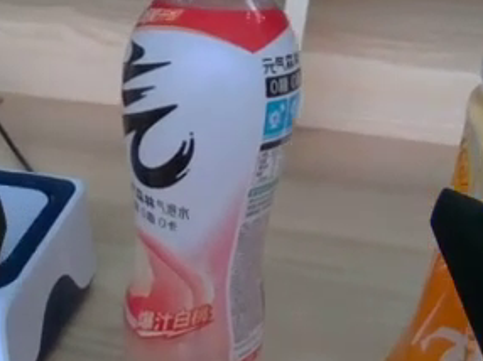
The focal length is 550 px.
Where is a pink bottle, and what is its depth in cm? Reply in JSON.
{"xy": [210, 183], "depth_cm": 18.9}
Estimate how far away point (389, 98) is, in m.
0.505
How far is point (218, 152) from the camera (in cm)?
18.1
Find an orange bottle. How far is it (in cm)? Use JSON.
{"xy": [460, 348], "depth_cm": 19.5}
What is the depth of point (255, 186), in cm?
19.8
